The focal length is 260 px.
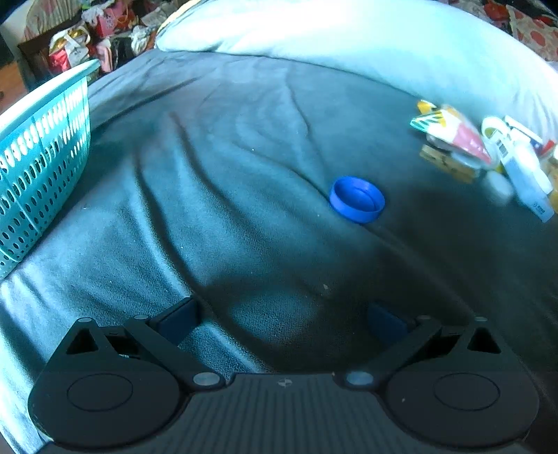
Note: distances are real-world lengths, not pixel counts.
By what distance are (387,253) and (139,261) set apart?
0.542 ft

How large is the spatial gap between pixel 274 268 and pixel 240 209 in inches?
2.09

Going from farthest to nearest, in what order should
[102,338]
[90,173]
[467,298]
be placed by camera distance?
[90,173] > [467,298] > [102,338]

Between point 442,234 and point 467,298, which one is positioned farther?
point 442,234

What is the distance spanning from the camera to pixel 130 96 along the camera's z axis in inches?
14.60

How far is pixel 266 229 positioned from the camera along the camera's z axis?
17.3 cm

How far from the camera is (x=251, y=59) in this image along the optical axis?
45.3 cm

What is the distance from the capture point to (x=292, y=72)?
0.383 meters

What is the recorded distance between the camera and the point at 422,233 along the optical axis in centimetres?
17.5

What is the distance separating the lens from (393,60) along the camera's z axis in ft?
1.084

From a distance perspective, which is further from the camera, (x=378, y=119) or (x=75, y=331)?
(x=378, y=119)

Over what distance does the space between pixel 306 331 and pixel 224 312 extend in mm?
46

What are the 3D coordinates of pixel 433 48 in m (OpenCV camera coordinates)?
(0.231, -0.301, 0.284)

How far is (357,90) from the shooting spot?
33.2cm

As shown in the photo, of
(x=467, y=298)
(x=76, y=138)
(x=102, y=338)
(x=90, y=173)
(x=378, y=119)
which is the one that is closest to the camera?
(x=102, y=338)

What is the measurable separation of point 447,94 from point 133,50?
176.5 cm

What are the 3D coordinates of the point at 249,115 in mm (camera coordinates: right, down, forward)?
(-44, -141, 277)

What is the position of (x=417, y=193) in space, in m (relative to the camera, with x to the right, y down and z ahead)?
(0.109, -0.037, 0.200)

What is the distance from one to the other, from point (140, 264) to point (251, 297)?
0.261ft

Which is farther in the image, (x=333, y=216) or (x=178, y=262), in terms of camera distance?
(x=333, y=216)

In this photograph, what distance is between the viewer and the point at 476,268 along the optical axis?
0.507ft

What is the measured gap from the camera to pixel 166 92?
0.361m

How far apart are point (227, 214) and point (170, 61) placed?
0.643m
